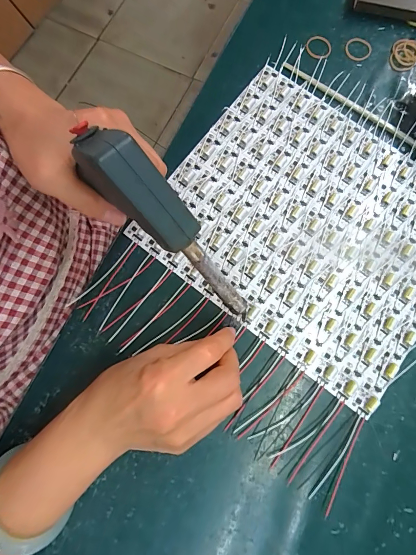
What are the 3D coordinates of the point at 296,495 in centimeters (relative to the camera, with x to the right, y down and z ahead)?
(8.2, 18.1, 30.0)

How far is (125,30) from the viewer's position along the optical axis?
113.5cm

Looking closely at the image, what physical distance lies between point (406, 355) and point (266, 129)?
266mm

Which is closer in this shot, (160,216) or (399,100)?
(160,216)

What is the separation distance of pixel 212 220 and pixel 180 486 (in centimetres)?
23.5

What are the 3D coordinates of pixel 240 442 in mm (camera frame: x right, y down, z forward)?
(35, 139, 309)

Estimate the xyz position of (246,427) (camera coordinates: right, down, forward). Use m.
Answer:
(0.040, 0.127, 0.308)

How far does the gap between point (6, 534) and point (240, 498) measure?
16.6 centimetres

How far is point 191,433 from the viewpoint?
9.95 inches

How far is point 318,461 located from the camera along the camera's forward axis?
0.300 meters

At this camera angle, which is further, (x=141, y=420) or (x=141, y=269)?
(x=141, y=269)

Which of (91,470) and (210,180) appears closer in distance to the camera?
(91,470)

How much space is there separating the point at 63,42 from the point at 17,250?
4.253 feet

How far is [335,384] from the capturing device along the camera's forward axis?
0.296 m

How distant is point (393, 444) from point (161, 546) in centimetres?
21.4

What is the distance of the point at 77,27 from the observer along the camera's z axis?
1.118 metres

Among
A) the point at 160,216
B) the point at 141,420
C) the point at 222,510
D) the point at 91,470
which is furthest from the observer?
the point at 222,510

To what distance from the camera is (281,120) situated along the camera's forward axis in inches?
12.11

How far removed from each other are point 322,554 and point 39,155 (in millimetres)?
387

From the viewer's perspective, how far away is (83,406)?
27.5 cm

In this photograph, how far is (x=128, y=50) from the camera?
3.604ft

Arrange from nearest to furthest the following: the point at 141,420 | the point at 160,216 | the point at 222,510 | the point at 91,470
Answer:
the point at 160,216 < the point at 141,420 < the point at 91,470 < the point at 222,510

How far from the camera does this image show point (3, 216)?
0.256 metres
